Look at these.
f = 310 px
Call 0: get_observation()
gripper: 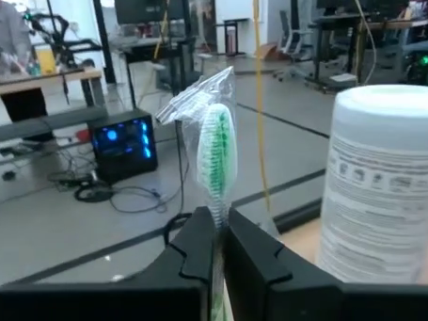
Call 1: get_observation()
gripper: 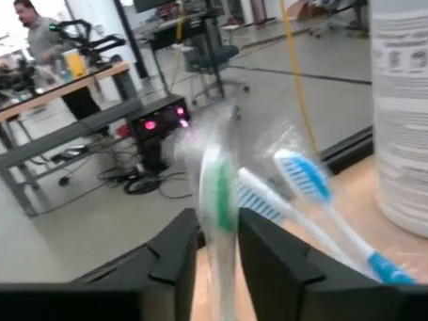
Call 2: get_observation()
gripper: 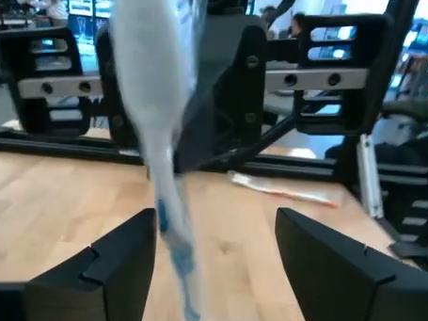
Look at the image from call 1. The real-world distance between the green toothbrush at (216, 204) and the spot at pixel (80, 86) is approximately 91.5 inches.
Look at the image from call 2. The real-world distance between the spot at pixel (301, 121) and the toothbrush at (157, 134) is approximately 4.2 inches.
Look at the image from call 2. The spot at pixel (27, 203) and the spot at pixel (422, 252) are 22.0 inches apart.
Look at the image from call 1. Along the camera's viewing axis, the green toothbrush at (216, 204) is 4.7 inches out.
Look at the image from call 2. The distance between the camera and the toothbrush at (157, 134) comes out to 3.2 inches.
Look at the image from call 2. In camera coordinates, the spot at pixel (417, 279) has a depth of 2.5 inches.
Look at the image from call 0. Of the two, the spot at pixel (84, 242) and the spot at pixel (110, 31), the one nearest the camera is the spot at pixel (84, 242).
